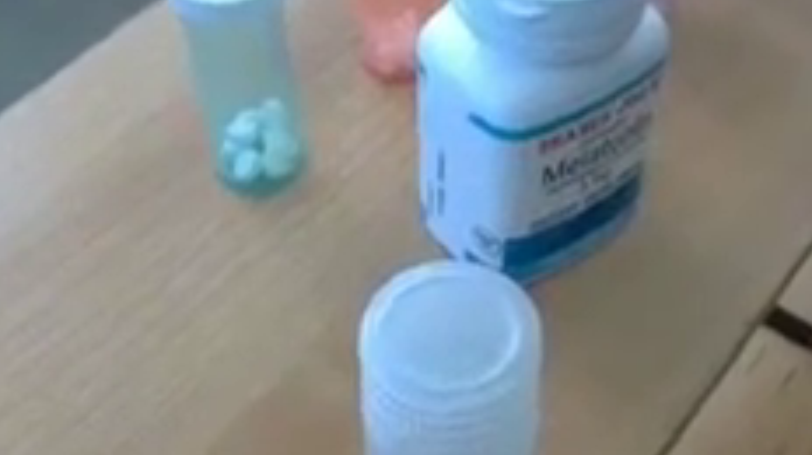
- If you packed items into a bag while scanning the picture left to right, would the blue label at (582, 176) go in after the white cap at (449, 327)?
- yes
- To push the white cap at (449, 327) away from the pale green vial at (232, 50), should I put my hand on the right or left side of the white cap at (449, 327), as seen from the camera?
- left
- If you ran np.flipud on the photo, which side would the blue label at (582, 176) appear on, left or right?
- right
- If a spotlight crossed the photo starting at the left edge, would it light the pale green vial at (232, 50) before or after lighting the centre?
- before
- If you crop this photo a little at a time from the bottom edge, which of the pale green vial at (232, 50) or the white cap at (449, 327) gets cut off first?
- the white cap
